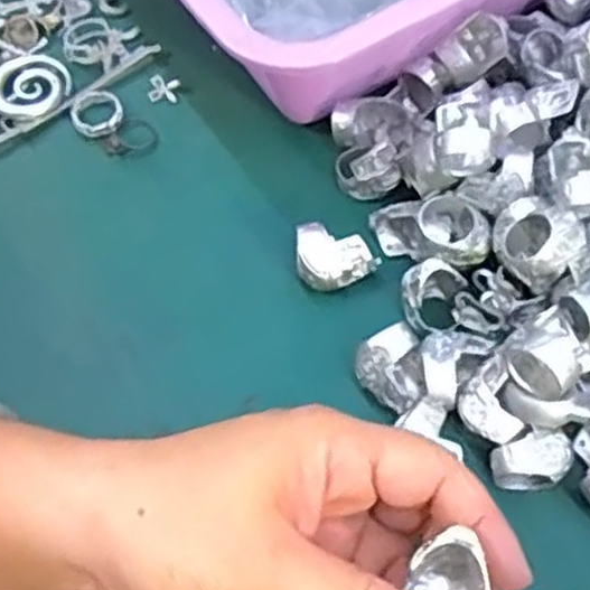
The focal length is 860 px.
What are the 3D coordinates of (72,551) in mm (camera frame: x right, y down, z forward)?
(-62, 71, 242)

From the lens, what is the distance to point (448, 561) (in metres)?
0.260

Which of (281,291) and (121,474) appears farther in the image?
(281,291)

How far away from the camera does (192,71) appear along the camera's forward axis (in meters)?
0.433

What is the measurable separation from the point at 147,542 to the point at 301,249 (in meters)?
0.157

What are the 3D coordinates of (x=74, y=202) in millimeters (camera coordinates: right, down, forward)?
(-101, -43, 394)

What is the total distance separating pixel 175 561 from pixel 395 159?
208 mm

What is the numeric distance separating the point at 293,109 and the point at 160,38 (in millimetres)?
105

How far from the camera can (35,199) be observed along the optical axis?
15.53 inches

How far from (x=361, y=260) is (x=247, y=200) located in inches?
2.57

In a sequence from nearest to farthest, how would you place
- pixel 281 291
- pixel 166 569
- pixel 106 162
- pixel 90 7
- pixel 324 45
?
pixel 166 569 → pixel 324 45 → pixel 281 291 → pixel 106 162 → pixel 90 7

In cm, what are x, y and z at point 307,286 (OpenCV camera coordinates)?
(0.5, -0.4, 36.4)

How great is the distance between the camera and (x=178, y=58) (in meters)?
0.438

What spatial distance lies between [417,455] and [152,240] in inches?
7.16

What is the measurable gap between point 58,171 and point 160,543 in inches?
8.84

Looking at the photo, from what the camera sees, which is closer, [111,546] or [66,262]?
[111,546]

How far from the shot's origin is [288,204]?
0.388 m

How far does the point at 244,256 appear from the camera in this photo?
377mm

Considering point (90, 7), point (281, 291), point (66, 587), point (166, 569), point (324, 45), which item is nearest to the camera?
point (166, 569)

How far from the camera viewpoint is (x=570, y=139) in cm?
34.0

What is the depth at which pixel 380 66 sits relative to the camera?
14.97 inches

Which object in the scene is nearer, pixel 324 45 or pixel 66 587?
pixel 66 587

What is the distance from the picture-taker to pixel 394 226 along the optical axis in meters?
0.377
